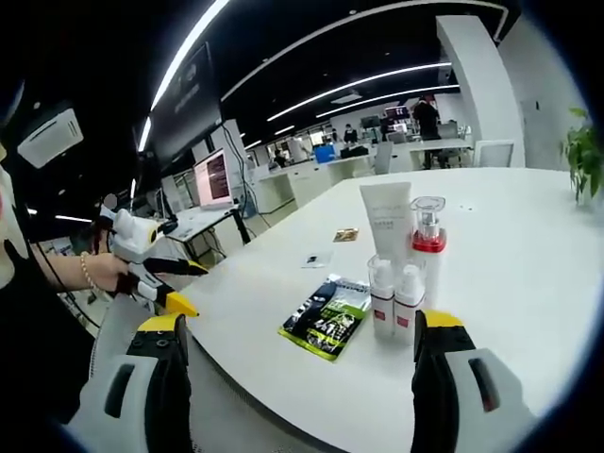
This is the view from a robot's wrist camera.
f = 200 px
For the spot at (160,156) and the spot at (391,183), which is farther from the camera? the spot at (160,156)
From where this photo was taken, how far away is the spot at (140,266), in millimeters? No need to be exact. 231 millimeters
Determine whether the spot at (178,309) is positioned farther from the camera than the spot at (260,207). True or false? false
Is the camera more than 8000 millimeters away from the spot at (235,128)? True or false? false
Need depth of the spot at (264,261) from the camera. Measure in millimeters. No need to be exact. 546 millimeters
